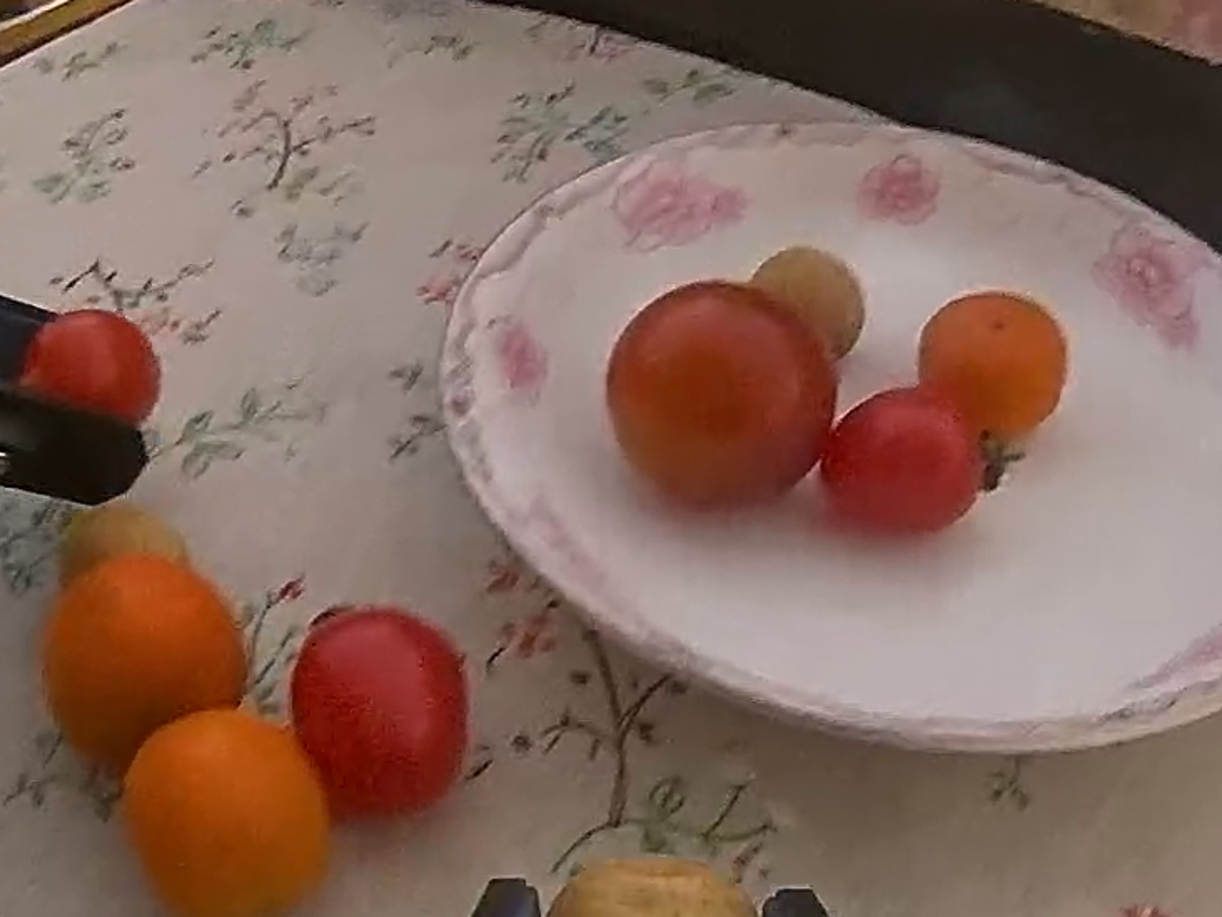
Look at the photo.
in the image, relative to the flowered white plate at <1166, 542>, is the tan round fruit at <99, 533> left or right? Left.
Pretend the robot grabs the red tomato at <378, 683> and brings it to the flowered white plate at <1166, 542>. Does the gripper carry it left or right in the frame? Right.
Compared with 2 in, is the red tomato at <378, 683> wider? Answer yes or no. No.
